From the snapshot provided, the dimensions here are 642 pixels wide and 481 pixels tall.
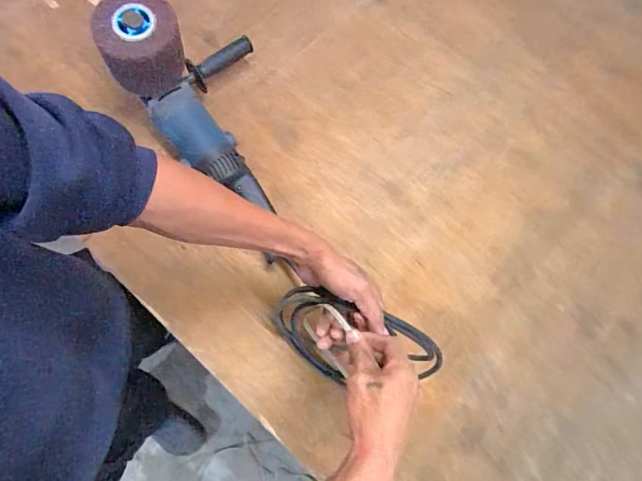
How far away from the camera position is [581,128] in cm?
84.9

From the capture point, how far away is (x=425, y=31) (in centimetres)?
86.1

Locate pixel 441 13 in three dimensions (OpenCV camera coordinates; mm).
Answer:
(249, -481, 880)

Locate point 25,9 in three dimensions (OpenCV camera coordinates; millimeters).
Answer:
(-561, -439, 706)

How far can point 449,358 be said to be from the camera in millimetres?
685

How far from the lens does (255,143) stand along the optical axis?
0.72 m

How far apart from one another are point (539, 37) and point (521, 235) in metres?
0.46

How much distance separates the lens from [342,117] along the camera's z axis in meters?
0.76

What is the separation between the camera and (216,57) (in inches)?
26.87

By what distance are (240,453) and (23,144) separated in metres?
1.20

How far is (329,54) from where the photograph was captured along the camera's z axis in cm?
78.8

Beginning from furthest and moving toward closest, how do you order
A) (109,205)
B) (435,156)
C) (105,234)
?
1. (435,156)
2. (105,234)
3. (109,205)

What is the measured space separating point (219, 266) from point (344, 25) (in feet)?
1.76

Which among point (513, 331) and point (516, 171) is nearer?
point (513, 331)

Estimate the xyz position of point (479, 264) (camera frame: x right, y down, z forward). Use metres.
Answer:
(0.262, 0.038, 0.741)

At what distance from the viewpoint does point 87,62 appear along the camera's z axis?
2.233 feet

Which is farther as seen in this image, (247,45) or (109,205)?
(247,45)

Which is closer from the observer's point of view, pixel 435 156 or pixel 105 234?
pixel 105 234

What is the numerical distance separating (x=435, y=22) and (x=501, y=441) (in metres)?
0.77

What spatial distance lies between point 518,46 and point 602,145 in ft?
0.85

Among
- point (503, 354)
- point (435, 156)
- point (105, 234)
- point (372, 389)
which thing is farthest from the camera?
point (435, 156)

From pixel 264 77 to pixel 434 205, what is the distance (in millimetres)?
385

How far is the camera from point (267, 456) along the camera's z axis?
125.7 cm
